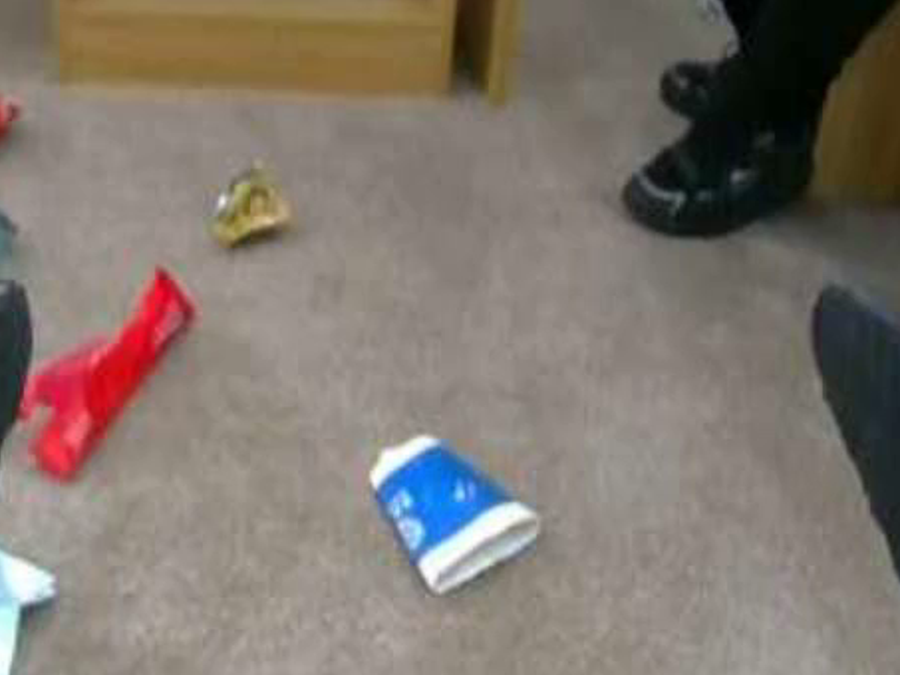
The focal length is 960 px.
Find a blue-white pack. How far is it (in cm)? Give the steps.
Pixel: (455, 523)
Opposite edges: (398, 533), (489, 480)
Size in pixels = √((489 − 398)² + (533 − 480)²) = 105 px
Real size ≈ 8.7 cm
Distance from the camera = focal length × real size ÷ size in pixels = 960 × 8.7 ÷ 105 = 79.5 cm
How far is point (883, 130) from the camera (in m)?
1.306
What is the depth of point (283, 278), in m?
1.043
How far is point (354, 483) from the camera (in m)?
0.822
